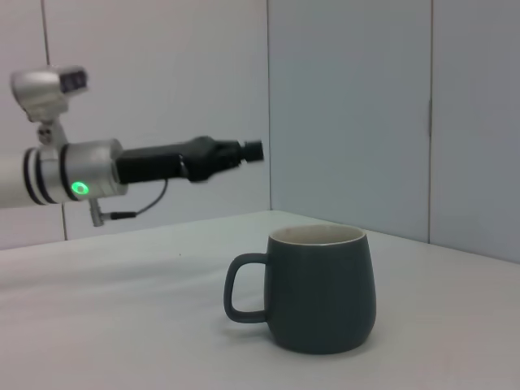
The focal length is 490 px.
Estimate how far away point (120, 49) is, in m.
0.799
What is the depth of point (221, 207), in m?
0.958
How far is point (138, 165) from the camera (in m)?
0.513
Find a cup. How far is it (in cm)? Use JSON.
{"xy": [318, 310], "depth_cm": 38.7}
